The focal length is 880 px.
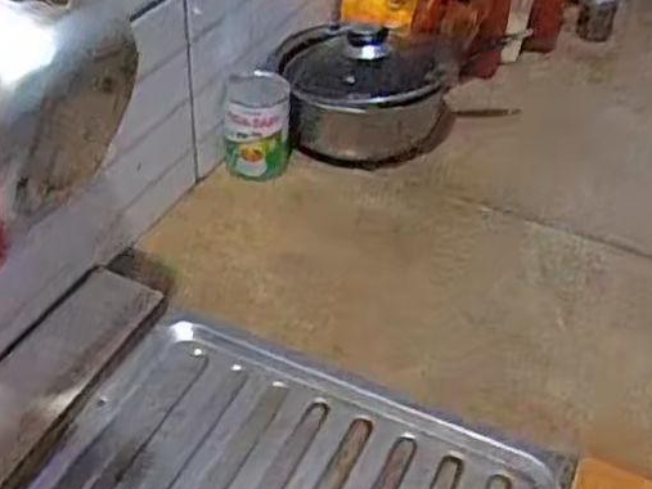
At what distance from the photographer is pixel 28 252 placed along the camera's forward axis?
910 mm

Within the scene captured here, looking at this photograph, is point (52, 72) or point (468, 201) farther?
point (468, 201)

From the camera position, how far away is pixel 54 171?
571mm

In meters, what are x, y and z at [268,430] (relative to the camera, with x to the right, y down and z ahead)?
(-0.051, 0.163, 0.767)

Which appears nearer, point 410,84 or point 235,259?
point 235,259

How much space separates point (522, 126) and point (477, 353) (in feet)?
1.519

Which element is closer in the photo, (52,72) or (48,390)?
(52,72)

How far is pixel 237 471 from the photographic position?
73.2 cm

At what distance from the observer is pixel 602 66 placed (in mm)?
1324

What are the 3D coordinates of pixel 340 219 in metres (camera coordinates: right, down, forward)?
(0.016, -0.029, 0.998)

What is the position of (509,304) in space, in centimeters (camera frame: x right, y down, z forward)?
(17.7, 5.8, 85.2)

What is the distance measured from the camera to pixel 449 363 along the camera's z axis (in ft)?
2.680

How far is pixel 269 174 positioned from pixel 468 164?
0.252 metres

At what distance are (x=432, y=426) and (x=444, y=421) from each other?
12 mm

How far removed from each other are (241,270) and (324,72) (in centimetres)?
28.5

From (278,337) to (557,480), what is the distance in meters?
0.282

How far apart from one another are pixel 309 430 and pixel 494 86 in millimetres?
638

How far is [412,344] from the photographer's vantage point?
2.736ft

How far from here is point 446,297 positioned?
0.889 metres

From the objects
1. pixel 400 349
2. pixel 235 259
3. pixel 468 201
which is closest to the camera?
pixel 400 349

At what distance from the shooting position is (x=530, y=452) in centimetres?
74.4

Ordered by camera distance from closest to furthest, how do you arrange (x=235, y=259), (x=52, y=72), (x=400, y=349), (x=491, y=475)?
(x=52, y=72) → (x=491, y=475) → (x=400, y=349) → (x=235, y=259)

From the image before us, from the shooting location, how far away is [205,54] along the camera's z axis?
0.947 metres
